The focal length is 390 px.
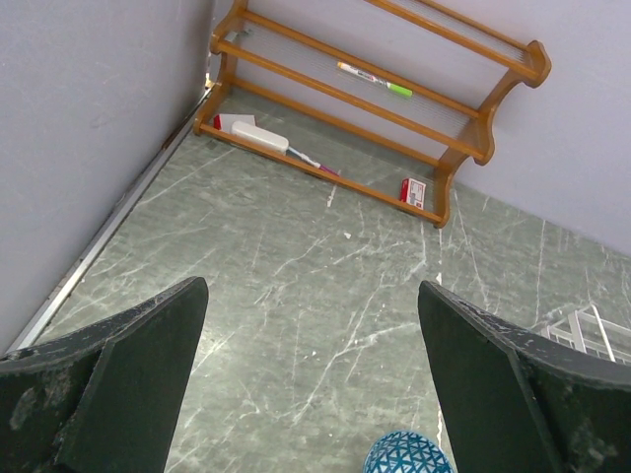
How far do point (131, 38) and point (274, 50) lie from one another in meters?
0.32

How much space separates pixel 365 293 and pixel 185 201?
313 millimetres

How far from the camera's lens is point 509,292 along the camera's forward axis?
2.332 feet

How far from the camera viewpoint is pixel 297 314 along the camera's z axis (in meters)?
0.55

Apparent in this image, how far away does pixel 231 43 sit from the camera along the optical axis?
602mm

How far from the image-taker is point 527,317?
0.69 metres

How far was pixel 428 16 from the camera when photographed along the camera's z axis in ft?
1.98

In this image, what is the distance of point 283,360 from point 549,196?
2.313 feet

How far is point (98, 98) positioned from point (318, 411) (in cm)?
44.8

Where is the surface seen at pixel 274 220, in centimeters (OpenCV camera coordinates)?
(-6.5, -3.1, 63.1)

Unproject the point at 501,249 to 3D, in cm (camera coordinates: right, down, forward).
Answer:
(37.7, 2.2, 77.4)

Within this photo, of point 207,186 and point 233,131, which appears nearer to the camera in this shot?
point 207,186

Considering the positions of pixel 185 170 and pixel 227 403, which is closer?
pixel 227 403

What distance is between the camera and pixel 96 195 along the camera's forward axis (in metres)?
0.50

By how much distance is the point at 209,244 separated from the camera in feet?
1.86

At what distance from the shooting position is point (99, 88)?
1.368ft

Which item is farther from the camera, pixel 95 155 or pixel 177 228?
pixel 177 228

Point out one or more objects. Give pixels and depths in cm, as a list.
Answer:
- blue bowl (406, 456): 43.7 cm
